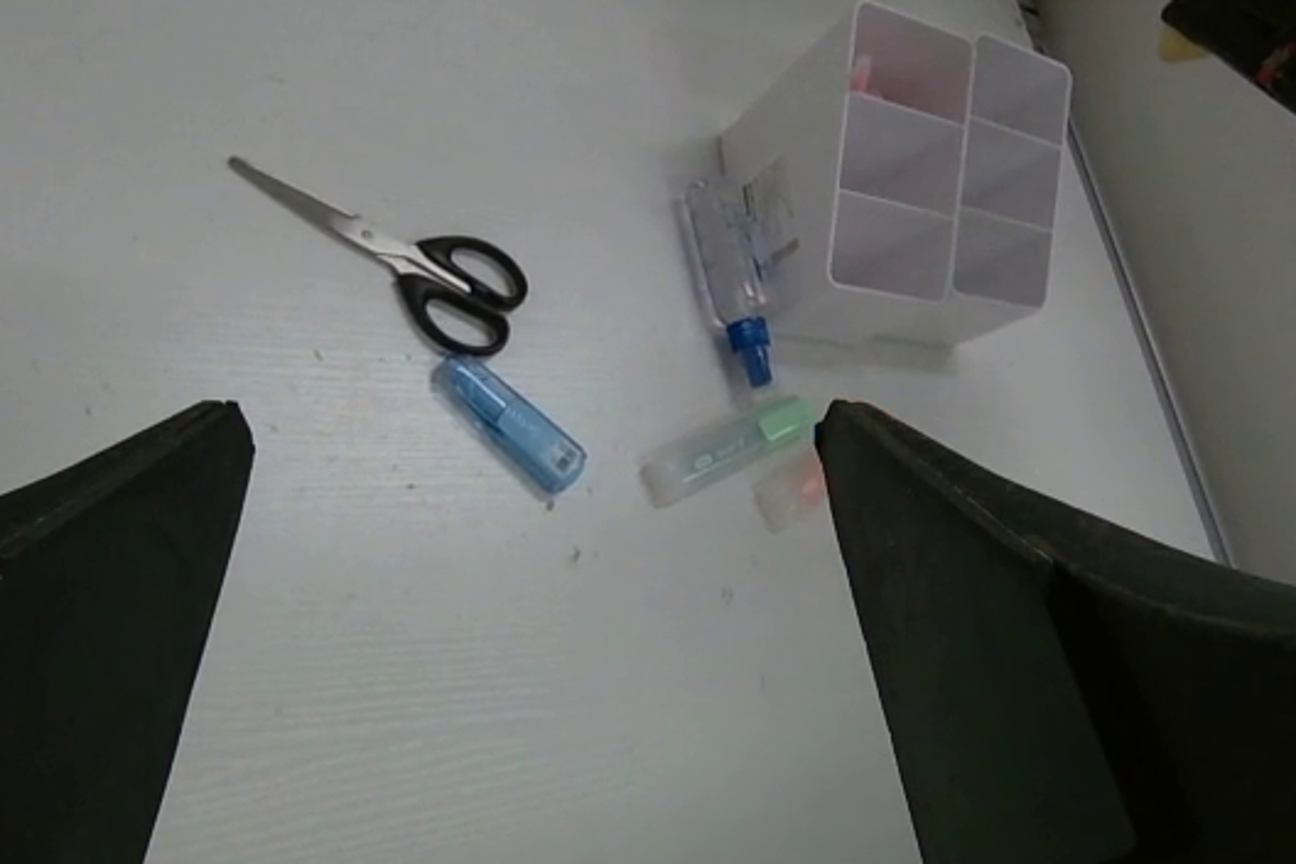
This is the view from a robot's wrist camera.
> Check whether the width of the organiser is under 90 mm. Format: JSON
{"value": false}
> Figure out whether the scissors or the organiser is nearer the camera. Format: JSON
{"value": "scissors"}
